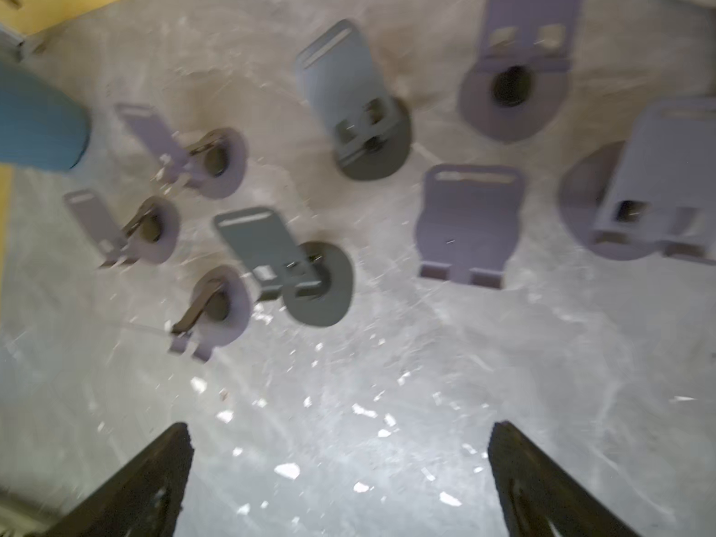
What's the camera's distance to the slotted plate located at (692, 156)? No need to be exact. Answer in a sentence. The slotted plate located at (692, 156) sits 176 mm from the camera.
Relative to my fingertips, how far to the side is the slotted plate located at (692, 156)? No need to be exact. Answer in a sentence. Measured sideways from the fingers, the position of the slotted plate located at (692, 156) is 203 mm to the right.
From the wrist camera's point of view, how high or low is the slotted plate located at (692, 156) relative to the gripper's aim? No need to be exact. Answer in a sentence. In the tool frame, the up-or-down offset from the tool line to the slotted plate located at (692, 156) is 61 mm up.
